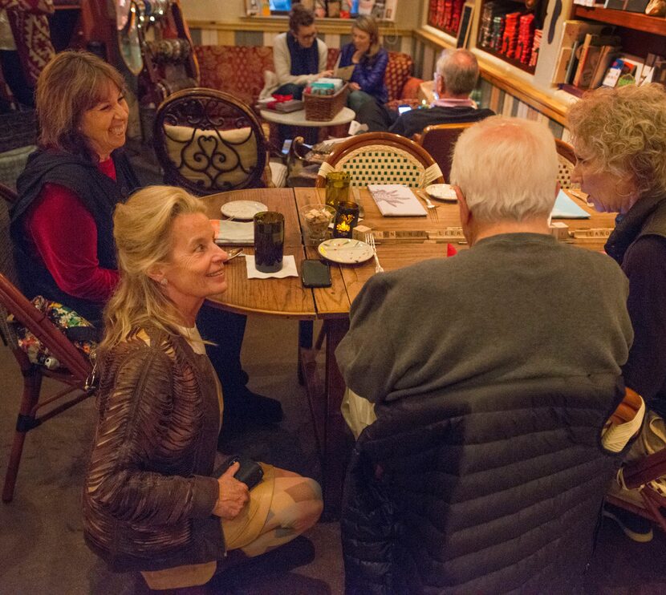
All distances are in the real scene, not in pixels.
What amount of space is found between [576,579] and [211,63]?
5.59 m

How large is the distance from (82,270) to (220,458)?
84 cm

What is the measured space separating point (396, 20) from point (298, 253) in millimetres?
5256

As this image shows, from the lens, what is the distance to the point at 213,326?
6.93 ft

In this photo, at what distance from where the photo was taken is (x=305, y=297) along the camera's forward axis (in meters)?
1.57

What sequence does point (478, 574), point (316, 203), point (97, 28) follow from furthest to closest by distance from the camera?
point (97, 28)
point (316, 203)
point (478, 574)

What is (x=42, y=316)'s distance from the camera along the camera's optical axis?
1.57 meters

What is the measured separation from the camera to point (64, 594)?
64.7 inches

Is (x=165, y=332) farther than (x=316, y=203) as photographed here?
No

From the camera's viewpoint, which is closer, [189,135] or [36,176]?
[36,176]

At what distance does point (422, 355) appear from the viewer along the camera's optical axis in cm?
93

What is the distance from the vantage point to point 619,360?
994 millimetres

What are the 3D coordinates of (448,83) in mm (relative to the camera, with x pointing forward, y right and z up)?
(3119, 612, 1129)

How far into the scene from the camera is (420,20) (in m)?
6.19

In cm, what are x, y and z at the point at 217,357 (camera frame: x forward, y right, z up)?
(216, -42, -22)

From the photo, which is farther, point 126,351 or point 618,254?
point 618,254

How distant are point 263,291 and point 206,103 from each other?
158 centimetres

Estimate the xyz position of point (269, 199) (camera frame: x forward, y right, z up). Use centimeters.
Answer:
(218, -24, 36)

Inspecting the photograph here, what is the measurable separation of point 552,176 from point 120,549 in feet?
3.70

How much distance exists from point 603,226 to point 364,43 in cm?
344

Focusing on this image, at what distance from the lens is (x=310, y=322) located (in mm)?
2453

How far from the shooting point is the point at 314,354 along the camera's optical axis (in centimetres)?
238

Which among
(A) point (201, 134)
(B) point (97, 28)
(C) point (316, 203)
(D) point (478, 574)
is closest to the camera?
(D) point (478, 574)
